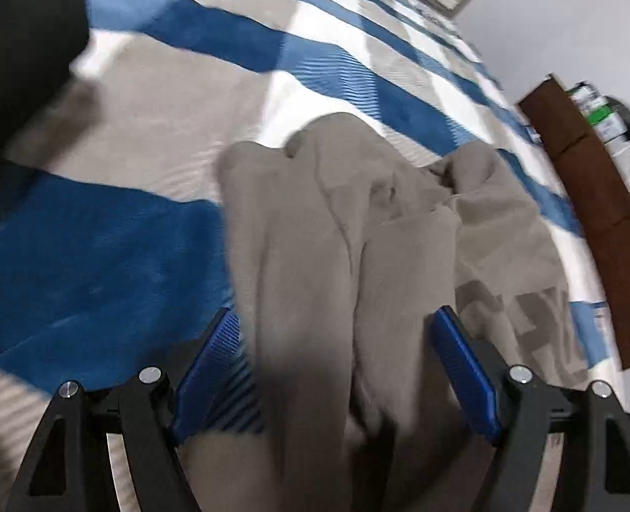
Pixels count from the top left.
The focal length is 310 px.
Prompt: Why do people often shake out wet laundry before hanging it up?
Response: To reduce wrinkles

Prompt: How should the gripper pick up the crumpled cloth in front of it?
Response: Pinch a raised fold and lift

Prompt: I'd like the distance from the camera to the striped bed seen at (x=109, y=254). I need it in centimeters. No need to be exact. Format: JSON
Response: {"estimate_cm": 14}

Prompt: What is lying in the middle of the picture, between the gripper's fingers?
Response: A crumpled piece of fabric

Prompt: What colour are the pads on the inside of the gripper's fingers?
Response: Blue

